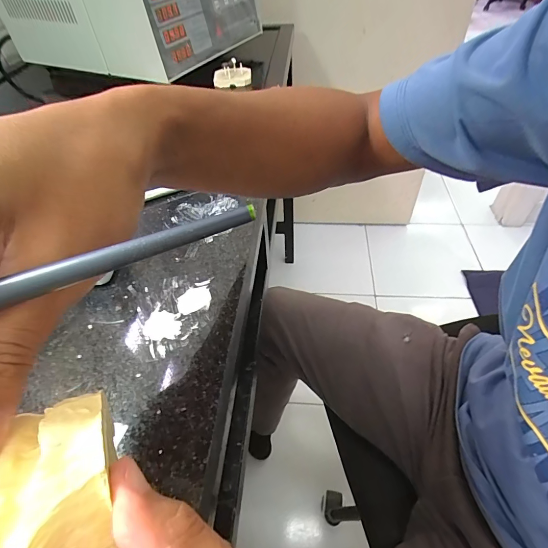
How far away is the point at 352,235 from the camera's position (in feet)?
4.607

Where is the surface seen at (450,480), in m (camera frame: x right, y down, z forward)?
(0.186, 0.217, 0.358)

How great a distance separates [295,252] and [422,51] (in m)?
0.895

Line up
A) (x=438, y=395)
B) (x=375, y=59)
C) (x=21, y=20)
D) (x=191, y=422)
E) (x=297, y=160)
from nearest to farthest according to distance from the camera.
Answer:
(x=191, y=422) < (x=297, y=160) < (x=438, y=395) < (x=21, y=20) < (x=375, y=59)

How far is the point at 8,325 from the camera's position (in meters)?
0.096

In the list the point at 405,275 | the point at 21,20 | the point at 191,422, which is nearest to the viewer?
the point at 191,422

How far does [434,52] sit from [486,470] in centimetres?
148.6

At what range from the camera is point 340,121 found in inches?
10.55

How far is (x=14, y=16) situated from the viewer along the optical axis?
56.8 centimetres

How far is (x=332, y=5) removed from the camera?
1018 millimetres

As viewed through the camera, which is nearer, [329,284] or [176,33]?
[176,33]

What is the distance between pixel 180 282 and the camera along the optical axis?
26.4cm

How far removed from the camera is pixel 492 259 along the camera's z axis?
1.404 metres

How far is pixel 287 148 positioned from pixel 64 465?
0.207 m

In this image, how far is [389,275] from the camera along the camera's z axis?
1552mm

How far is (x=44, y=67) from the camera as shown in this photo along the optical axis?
2.113 feet

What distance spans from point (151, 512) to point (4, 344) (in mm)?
64

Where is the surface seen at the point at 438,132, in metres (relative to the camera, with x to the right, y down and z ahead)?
(0.123, -0.106, 0.255)

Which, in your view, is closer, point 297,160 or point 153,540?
point 153,540

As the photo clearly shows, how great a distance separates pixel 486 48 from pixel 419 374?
37.5 cm

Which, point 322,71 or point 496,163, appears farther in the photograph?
point 322,71

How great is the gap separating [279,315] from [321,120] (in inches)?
13.81

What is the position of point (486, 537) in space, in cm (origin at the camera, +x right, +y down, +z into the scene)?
(19.8, 24.6, 31.8)
